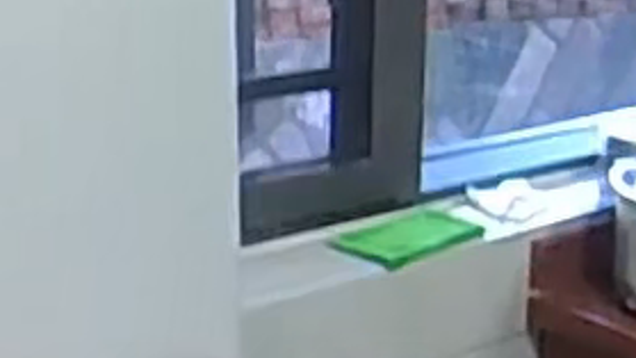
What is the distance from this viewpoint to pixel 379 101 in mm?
1475

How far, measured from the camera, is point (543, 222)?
5.009 ft

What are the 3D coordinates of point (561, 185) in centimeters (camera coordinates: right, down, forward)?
(29.1, 0.8, 163.2)

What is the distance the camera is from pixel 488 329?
1.499 m

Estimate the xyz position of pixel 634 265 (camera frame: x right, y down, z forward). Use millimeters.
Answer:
(348, 95, 1488)

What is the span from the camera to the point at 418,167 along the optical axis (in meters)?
1.574

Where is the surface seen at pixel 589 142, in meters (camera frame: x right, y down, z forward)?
(0.335, -0.045, 1.684)

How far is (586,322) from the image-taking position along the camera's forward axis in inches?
60.91

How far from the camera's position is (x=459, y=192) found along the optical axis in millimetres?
1584

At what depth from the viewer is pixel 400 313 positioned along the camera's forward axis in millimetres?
1388

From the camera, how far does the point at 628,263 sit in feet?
4.900

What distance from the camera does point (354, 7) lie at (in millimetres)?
1487
